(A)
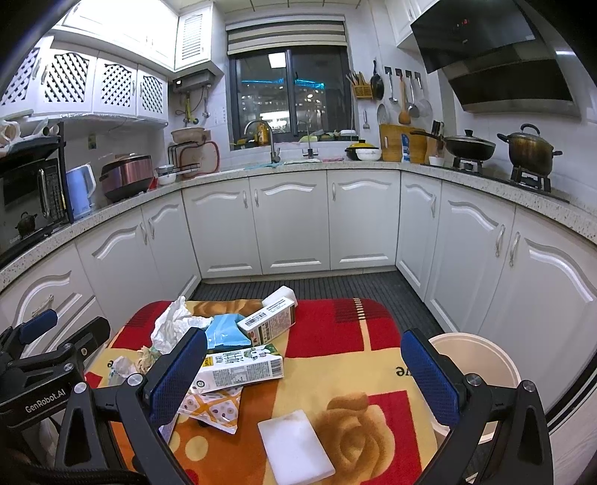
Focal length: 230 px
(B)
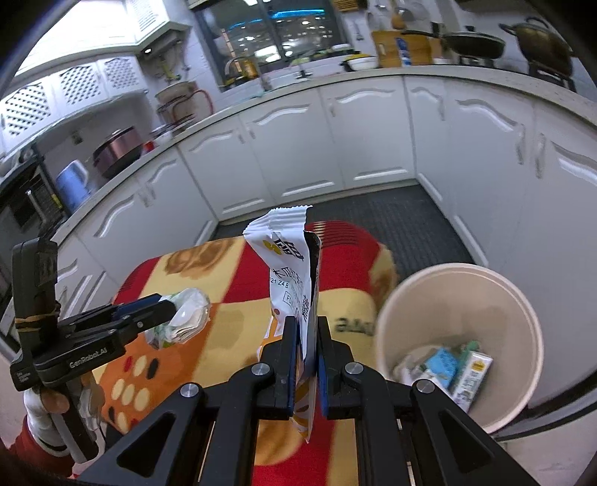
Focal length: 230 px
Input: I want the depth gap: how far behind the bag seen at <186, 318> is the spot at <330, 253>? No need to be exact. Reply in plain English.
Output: Measured from the camera, the spot at <330, 253> sits behind the bag seen at <186, 318> by 150mm.
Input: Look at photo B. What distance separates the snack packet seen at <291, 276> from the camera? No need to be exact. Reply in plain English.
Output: The snack packet seen at <291, 276> lies at roughly 111mm from the camera.
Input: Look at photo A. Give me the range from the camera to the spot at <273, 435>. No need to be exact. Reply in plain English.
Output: The scene depth at the spot at <273, 435> is 197mm.
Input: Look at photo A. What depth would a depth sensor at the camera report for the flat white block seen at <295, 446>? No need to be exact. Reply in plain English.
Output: Along the camera's viewing axis, the flat white block seen at <295, 446> is 183mm out.
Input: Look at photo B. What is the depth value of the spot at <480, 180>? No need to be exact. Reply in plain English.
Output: The distance from the camera to the spot at <480, 180> is 553mm.
